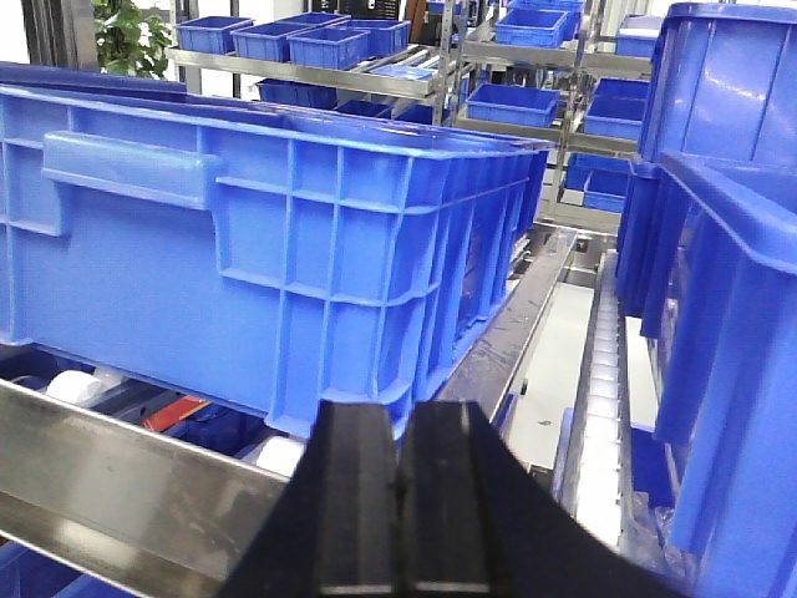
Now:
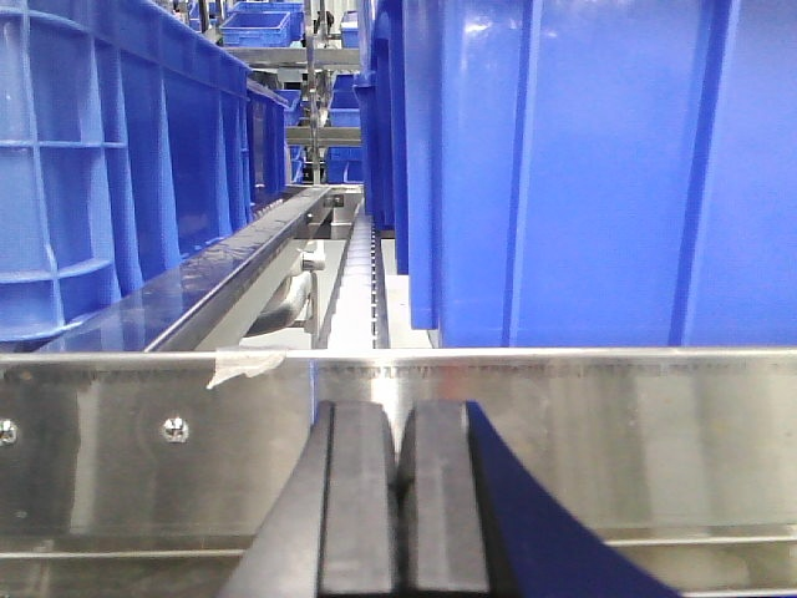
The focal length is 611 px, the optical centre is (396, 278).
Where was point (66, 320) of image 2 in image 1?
hidden
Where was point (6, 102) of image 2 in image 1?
[373, 275]
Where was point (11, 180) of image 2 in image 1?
[362, 330]
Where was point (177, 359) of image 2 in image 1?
hidden
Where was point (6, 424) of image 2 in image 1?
hidden
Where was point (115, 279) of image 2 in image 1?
[409, 395]
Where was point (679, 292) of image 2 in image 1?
out of view
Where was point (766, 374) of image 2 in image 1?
out of view
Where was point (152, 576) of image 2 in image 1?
out of view
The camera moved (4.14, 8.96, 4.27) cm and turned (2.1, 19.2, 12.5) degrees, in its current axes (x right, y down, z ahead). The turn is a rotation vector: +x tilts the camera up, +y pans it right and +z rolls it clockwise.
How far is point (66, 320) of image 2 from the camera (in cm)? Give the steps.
In image 1: hidden, so can't triangulate
Estimated depth ≈ 25.9 cm
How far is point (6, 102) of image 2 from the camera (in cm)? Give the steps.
In image 1: (373, 275)
Lens distortion: small
Without the rotation = (373, 275) rotated by (-2.1, -19.2, -12.5) degrees = (161, 327)
Parallax in y = 327 - 102 = 225 px
Pixels from centre = 327 - 278 = 49 px
Depth = (focal length * move down - pixels from centre * move ahead) / parallax = (611 * 8.96 - 49 * 4.27) / 225 = (5474.56 - 209.23) / 225 = 5265.33 / 225 = 23.4 cm
